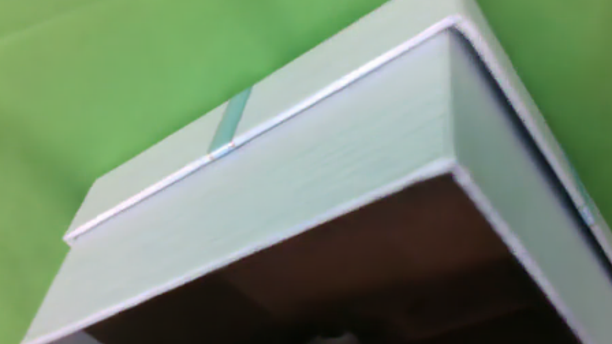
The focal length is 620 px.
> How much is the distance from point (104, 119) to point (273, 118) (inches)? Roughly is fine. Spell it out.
Three inches
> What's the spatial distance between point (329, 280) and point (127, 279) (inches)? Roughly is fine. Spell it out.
Four inches
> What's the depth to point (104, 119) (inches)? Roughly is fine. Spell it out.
Nine inches
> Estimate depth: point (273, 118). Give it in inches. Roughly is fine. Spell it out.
Six inches
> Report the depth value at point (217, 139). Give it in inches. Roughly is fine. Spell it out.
Seven inches
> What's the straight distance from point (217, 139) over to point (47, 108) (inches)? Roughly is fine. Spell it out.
Three inches
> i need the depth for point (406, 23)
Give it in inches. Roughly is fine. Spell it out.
Six inches
